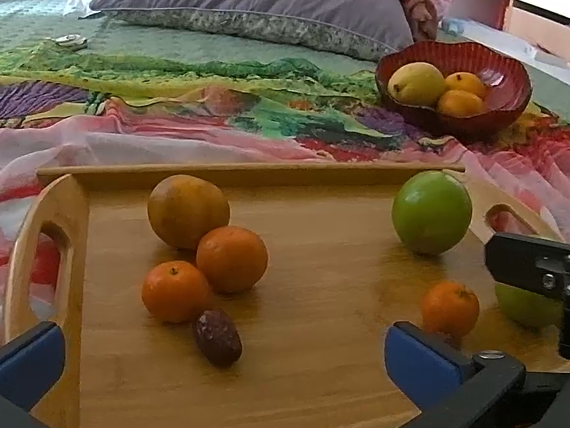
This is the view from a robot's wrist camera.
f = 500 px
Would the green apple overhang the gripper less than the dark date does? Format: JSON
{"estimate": "no"}
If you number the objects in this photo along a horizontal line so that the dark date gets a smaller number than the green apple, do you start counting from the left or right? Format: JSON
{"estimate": "left"}
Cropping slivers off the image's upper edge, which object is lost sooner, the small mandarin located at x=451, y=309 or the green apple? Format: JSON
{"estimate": "the green apple"}
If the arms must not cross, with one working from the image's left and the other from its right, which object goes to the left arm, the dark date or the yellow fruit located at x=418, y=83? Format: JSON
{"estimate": "the dark date"}
